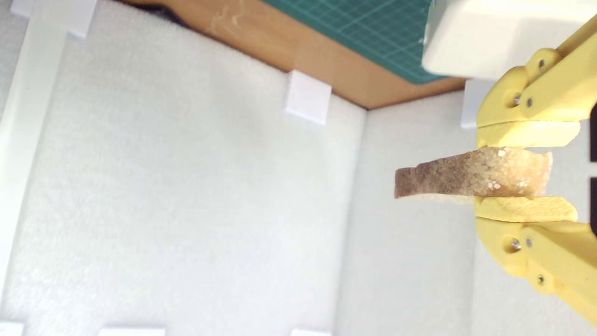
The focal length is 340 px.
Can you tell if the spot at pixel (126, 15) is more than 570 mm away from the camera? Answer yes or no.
No.

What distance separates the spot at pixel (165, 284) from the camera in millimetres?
433

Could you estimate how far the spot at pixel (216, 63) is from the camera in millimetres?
470

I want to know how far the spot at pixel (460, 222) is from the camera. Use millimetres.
434

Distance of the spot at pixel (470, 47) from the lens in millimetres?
269

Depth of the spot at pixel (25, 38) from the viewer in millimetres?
363

